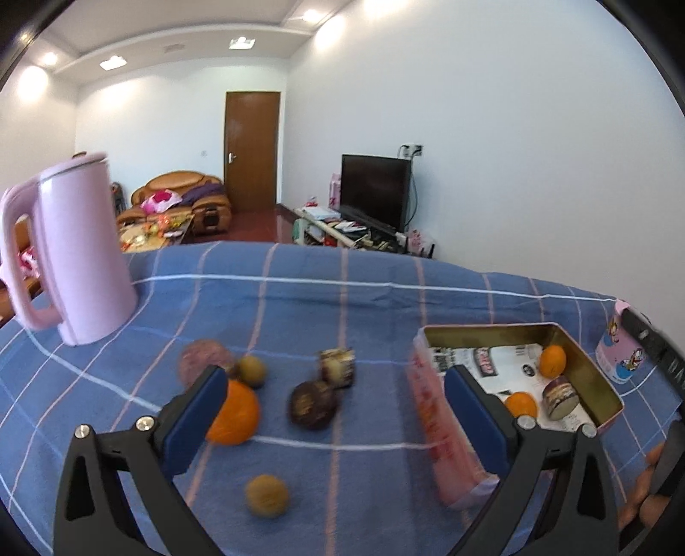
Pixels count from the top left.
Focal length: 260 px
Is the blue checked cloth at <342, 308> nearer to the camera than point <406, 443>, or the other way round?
point <406, 443>
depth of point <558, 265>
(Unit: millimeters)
around 787 millimeters
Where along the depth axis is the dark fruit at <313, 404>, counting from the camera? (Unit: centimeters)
around 17.1 centimeters
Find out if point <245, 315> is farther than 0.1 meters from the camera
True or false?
true
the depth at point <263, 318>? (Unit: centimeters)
around 27.6 centimeters
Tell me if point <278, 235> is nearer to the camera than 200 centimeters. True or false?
false
